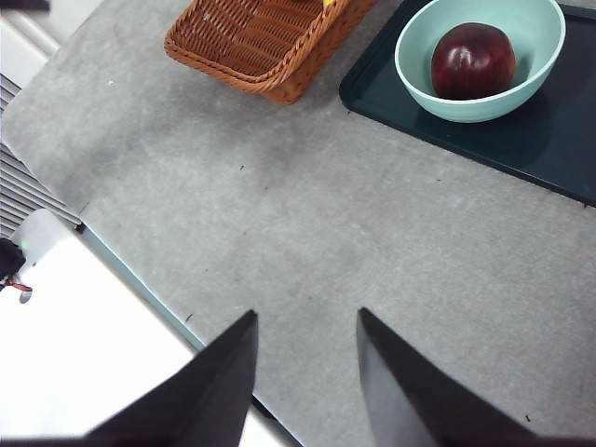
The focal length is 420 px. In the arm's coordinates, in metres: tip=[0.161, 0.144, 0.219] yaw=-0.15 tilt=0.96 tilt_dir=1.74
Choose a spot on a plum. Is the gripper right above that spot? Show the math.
Plum: at (472, 60)
Spot straight below the gripper: (424, 404)
Gap right in the image ≈ 0.076 m
Gap up in the image ≈ 0.228 m
Image right, in the arm's axes = (cos(yaw), sin(yaw)) = (cos(-0.15), sin(-0.15)) = (0.989, -0.149)
Image up, in the arm's axes = (-sin(yaw), cos(yaw)) = (0.149, 0.989)
Move = gap right × image right + gap up × image up = 0.076 × (0.989, -0.149) + 0.228 × (0.149, 0.989) = (0.109, 0.214) m
Target = tip + move = (0.161, 0.144) + (0.109, 0.214) = (0.270, 0.358) m
Length of the move = √(0.109² + 0.214²) = 0.240 m
Lined up (within 0.02 m)? 0.240 ≥ 0.02, so no
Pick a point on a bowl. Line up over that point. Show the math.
Bowl: at (410, 78)
Spot straight below the gripper: (424, 404)
Gap right in the image ≈ 0.029 m, after correcting for the viewing angle (in raw pixels, the point is left of the landing spot)
Gap up in the image ≈ 0.241 m
Image right, in the arm's axes = (cos(yaw), sin(yaw)) = (cos(-0.15), sin(-0.15)) = (0.989, -0.149)
Image up, in the arm's axes = (-sin(yaw), cos(yaw)) = (0.149, 0.989)
Move = gap right × image right + gap up × image up = 0.029 × (0.989, -0.149) + 0.241 × (0.149, 0.989) = (0.065, 0.234) m
Target = tip + move = (0.161, 0.144) + (0.065, 0.234) = (0.226, 0.378) m
Length of the move = √(0.065² + 0.234²) = 0.243 m
Lined up before the move (within 0.02 m)? 0.243 ≥ 0.02, so no
